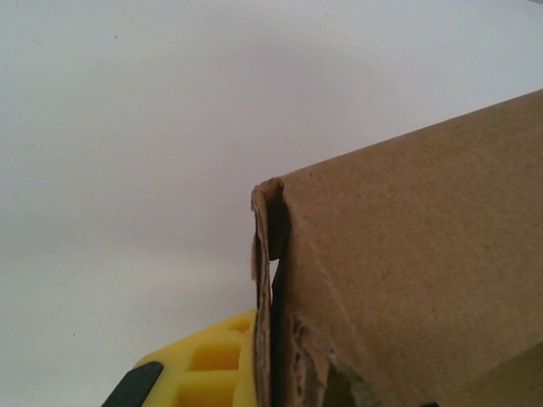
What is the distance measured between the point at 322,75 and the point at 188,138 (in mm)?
138

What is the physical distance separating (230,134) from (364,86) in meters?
0.143

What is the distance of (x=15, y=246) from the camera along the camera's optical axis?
0.188m

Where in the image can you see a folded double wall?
(265, 280)

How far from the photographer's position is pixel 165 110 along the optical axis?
241 mm

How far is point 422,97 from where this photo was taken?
32.8 centimetres

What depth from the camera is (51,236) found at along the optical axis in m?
0.195

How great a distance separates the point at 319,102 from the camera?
0.286 meters

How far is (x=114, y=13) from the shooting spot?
0.832ft

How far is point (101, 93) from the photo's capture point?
23.1cm

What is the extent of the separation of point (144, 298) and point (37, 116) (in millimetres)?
137

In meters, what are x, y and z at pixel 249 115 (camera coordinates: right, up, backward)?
(-0.015, 0.069, -0.261)

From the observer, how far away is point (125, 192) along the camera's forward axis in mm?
216

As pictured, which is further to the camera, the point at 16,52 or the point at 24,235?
the point at 16,52

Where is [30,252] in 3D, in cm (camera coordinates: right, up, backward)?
(-13.7, -2.8, -19.0)

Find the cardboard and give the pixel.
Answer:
(407,254)

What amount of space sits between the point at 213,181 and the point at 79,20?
15.6 centimetres

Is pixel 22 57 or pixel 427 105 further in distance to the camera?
pixel 427 105

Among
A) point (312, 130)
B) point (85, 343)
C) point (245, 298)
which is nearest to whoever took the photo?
point (85, 343)
